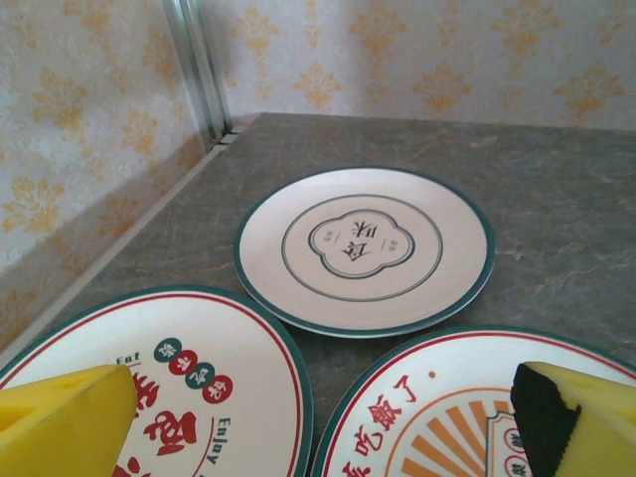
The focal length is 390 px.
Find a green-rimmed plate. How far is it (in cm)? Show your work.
Location: (359, 252)
Edges: (235, 252), (493, 252)
Apparent size = 493 - 235 = 258 px
Real size: about 17.6 cm
Distance from the camera = focal length * real size / apparent size = 390 * 17.6 / 258 = 26.6 cm
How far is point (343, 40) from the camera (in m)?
0.428
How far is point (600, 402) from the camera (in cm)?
6.8
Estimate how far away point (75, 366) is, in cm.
22.8
